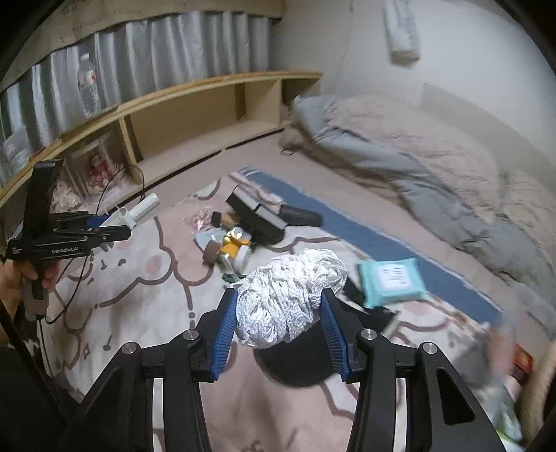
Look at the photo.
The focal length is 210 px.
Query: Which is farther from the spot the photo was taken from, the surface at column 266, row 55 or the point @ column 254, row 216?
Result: surface at column 266, row 55
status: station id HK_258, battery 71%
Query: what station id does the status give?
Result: it's HK_258
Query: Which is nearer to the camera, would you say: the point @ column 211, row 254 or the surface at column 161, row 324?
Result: surface at column 161, row 324
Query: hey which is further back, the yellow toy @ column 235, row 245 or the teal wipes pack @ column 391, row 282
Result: yellow toy
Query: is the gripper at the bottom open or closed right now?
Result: it's closed around something white and crumpled.
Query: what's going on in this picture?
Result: a black gripper is holding something white and crumpled over a patterned surface with a pile of small items, a teal pack and some bedding nearby, while another black gripper device is held up on the left.
